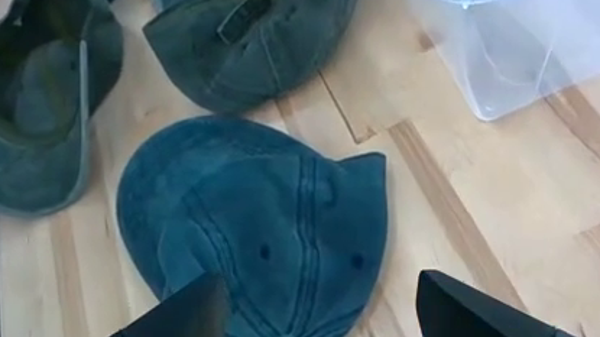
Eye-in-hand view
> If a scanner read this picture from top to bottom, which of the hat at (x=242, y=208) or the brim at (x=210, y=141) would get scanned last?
the hat
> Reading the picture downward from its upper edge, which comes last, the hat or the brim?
the hat
